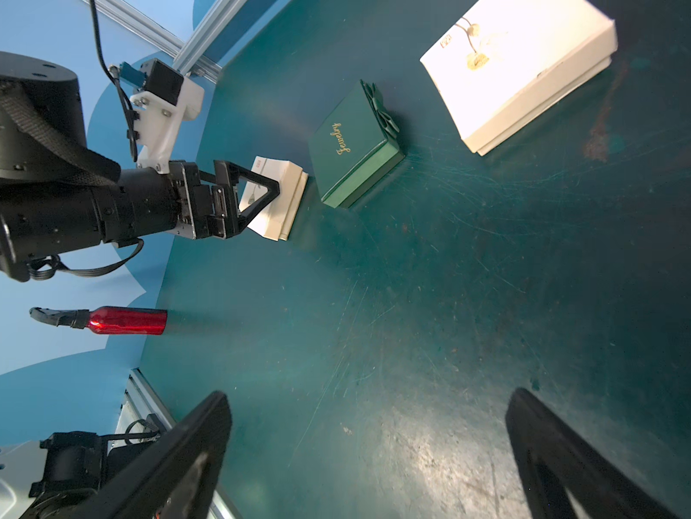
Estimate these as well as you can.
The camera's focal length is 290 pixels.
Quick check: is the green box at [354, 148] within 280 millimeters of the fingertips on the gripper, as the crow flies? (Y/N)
Y.
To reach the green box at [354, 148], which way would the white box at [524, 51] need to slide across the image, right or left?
Left.
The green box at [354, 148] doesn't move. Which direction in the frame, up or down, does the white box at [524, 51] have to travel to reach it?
Down.
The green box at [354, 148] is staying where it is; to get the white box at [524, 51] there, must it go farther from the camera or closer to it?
Farther.
